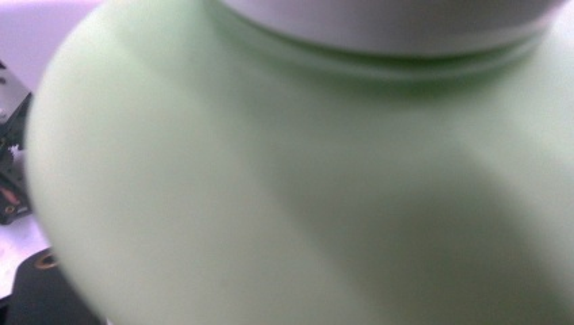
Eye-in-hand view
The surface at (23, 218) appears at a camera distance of 257 millimetres.
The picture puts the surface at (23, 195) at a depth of 245 millimetres.
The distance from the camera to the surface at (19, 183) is 245 millimetres.
